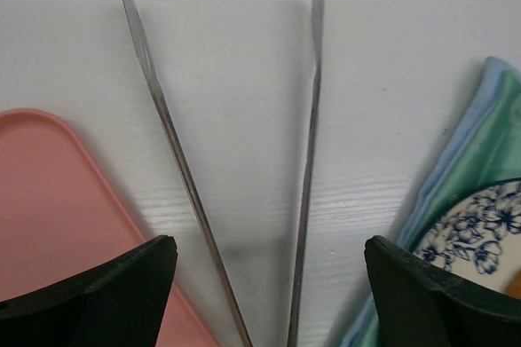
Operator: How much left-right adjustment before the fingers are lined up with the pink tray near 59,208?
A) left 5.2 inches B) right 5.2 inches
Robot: A
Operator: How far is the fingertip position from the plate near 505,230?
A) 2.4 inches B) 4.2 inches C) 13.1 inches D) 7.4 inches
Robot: D
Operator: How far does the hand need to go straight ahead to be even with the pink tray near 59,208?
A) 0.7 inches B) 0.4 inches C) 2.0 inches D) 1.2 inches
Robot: C
